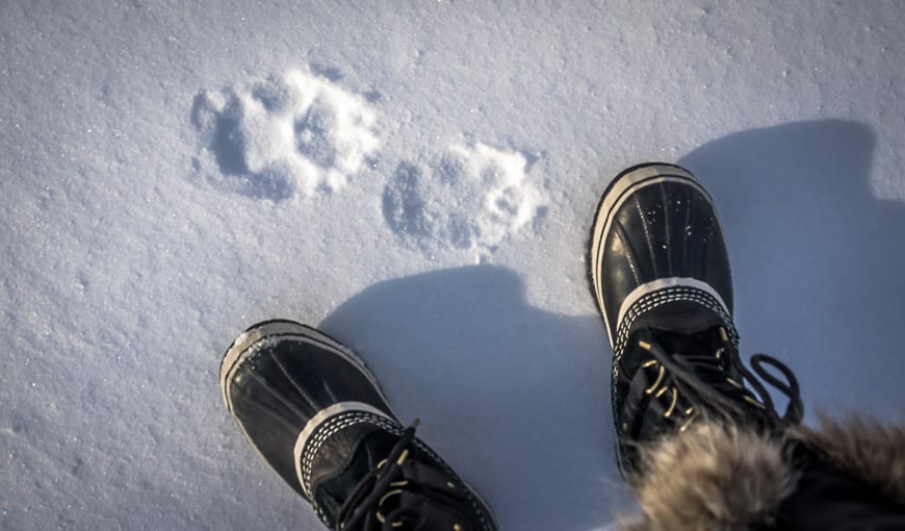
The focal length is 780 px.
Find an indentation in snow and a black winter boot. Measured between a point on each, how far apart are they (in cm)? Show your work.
Indentation in snow: pixel (284, 136), depth ~ 66.1 cm
Black winter boot: pixel (672, 313), depth ~ 62.1 cm
Difference in the image plane ~ 35.2 cm
Depth difference = 66.1 - 62.1 = 4.0 cm
Total distance = sqrt(difference in the image plane**2 + depth difference**2) = sqrt(35.2**2 + 4.0**2) = 35.4 cm
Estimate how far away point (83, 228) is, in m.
0.66
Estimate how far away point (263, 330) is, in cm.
64.8
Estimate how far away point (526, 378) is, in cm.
65.2
